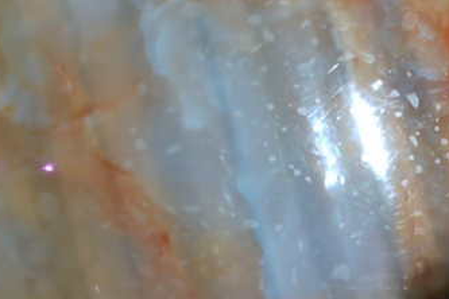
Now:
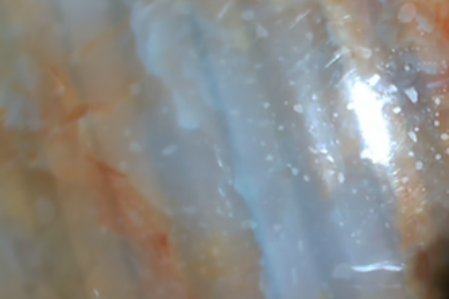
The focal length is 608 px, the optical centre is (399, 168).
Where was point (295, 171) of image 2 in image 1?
[298, 172]
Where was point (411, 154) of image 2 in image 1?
[412, 157]
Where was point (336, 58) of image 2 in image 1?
[340, 63]
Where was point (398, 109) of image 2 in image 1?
[399, 114]
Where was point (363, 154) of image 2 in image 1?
[364, 157]
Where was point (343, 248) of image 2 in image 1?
[342, 249]
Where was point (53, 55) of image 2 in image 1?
[62, 54]
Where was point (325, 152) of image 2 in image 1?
[327, 155]
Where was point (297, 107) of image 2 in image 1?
[301, 109]
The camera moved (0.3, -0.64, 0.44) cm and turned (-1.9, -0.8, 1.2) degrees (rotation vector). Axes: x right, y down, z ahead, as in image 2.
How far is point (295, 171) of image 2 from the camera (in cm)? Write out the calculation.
In image 1: (298, 172)
Lens distortion: small
Corrected for the turn = (298, 172) rotated by (1.9, 0.8, -1.2) degrees = (307, 154)
Shift in y = 154 - 171 = -17 px
Pixels from centre = 154 - 168 = -14 px
Depth = (focal length * move down - pixels from centre * move ahead) / shift = (608 * (-0.64) - (-14) * 0.44) / (-17) = (-389.12 - (-6.16)) / (-17) = -382.96 / (-17) = 22.5 cm
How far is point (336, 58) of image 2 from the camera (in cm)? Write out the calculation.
In image 1: (340, 63)
Lens distortion: small
Corrected for the turn = (340, 63) rotated by (1.9, 0.8, -1.2) degrees = (346, 43)
Shift in y = 43 - 58 = -15 px
Pixels from centre = 43 - 168 = -125 px
Depth = (focal length * move down - pixels from centre * move ahead) / shift = (608 * (-0.64) - (-125) * 0.44) / (-15) = (-389.12 - (-55)) / (-15) = -334.12 / (-15) = 22.3 cm
